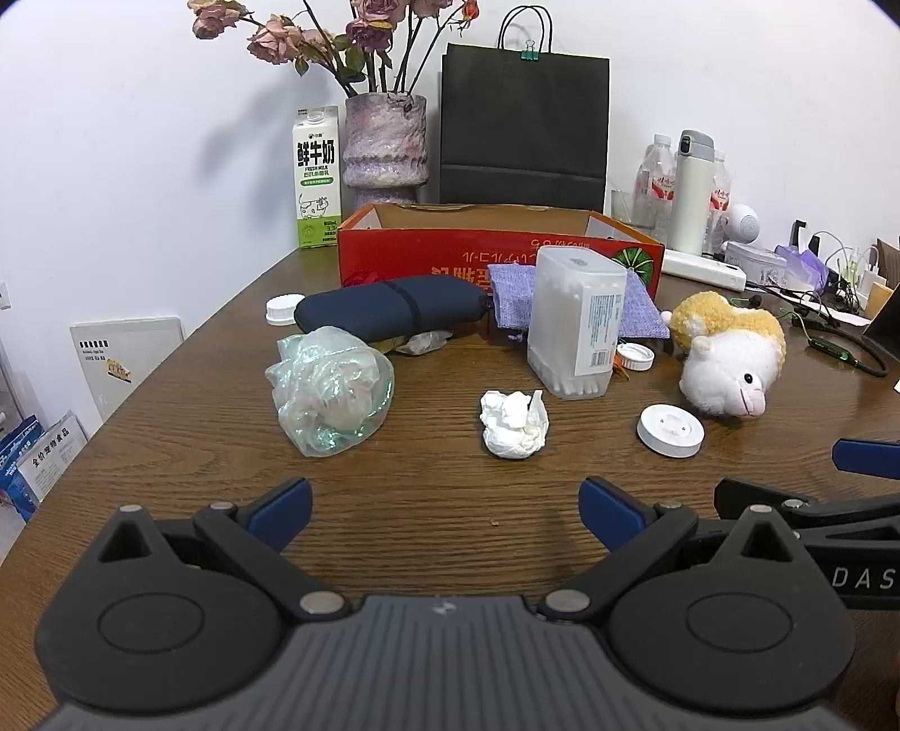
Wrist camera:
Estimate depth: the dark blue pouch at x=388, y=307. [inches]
11.1
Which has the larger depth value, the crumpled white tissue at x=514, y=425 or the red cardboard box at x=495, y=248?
red cardboard box
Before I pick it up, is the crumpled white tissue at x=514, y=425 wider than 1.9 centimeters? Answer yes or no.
yes
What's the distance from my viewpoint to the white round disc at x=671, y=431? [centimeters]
21.3
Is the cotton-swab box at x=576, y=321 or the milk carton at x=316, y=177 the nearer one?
cotton-swab box
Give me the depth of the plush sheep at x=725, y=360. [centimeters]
22.1
